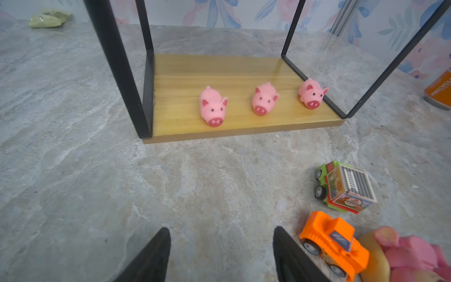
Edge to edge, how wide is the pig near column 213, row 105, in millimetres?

roughly 31 millimetres

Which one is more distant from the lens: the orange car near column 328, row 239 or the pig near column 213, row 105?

the pig

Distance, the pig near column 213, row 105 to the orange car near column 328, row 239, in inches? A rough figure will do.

roughly 6 inches

